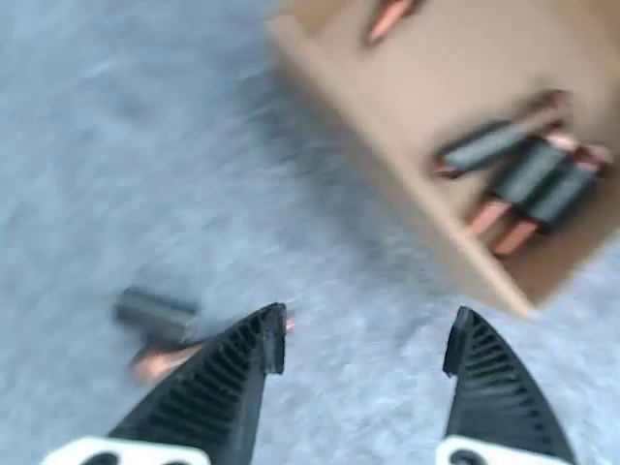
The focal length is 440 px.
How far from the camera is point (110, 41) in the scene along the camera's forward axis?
200mm

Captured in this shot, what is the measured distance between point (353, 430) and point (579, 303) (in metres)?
0.137

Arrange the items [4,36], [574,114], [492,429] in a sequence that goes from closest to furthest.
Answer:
1. [492,429]
2. [4,36]
3. [574,114]

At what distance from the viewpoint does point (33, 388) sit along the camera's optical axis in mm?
205

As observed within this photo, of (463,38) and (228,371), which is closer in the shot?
(228,371)

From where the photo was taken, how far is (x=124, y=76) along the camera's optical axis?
20.1 centimetres

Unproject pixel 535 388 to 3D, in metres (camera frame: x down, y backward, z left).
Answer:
(0.031, -0.088, -0.043)

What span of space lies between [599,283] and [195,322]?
0.210 metres

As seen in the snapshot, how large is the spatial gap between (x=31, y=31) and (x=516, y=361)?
0.763 feet

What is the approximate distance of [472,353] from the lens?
10.0 cm

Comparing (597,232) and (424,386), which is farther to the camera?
(424,386)

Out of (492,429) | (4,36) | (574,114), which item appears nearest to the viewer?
(492,429)

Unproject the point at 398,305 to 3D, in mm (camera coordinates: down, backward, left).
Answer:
(37, -222, -39)

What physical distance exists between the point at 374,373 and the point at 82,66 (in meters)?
0.201

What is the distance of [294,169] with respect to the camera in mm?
213

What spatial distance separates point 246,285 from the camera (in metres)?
0.213

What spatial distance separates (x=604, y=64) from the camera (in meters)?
0.226

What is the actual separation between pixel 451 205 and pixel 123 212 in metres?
0.159

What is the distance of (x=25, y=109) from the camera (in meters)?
0.197

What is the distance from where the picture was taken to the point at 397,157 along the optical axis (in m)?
0.167

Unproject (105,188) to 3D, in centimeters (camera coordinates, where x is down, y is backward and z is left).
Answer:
(-2.1, -20.3, 10.0)

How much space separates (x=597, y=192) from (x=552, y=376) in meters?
0.099

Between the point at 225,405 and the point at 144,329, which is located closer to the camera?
the point at 225,405
